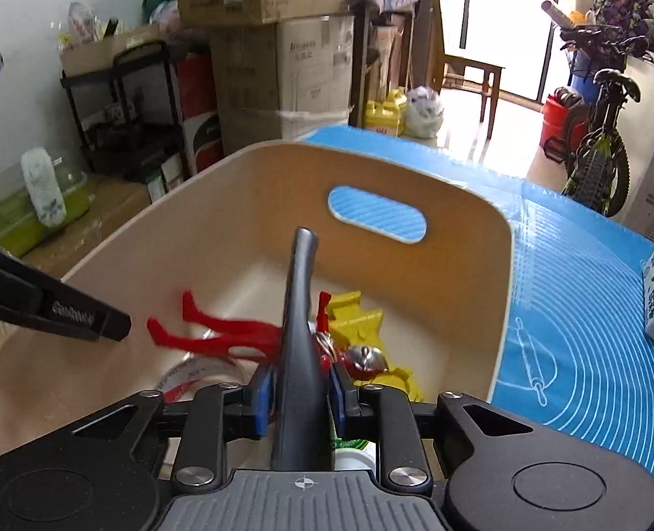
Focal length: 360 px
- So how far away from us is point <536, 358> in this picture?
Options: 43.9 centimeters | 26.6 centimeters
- 26.6 centimeters
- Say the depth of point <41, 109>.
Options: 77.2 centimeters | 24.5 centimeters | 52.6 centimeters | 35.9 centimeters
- 77.2 centimeters
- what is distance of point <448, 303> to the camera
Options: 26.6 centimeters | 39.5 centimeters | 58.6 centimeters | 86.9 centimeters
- 26.6 centimeters
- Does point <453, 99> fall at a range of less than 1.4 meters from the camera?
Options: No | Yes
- No
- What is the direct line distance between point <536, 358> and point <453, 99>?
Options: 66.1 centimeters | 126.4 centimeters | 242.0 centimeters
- 242.0 centimeters
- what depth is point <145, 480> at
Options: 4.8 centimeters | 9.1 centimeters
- 4.8 centimeters
